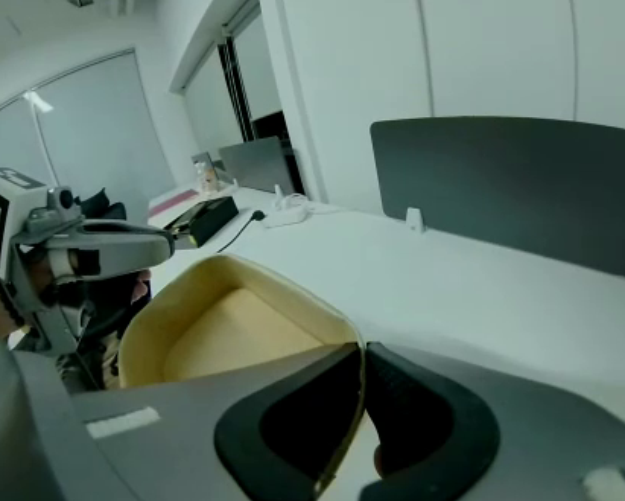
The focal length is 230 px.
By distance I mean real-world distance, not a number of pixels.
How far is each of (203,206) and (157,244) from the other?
77.7 centimetres

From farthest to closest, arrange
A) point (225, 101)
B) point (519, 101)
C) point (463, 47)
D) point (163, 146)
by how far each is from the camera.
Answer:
point (163, 146), point (225, 101), point (463, 47), point (519, 101)

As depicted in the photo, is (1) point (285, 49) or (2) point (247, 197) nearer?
(1) point (285, 49)

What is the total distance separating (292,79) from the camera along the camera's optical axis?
0.669m

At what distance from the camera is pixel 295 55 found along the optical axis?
0.623m

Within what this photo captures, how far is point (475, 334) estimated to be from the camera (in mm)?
263

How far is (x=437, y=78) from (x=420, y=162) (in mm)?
206

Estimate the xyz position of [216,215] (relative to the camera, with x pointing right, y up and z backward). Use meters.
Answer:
(-0.359, 0.125, -0.846)

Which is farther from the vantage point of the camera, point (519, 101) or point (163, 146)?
point (163, 146)

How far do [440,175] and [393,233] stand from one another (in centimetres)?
18.1

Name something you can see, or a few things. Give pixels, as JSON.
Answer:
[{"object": "container", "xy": [231, 319]}]

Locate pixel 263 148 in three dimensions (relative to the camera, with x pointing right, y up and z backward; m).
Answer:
(-0.203, 0.399, -0.871)

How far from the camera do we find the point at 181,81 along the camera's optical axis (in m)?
1.825

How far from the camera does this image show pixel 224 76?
51.07 inches

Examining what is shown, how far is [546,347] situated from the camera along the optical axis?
19.6 centimetres

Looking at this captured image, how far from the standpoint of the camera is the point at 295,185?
87.6 cm

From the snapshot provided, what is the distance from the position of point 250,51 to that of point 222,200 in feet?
2.993

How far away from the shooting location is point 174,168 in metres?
2.289
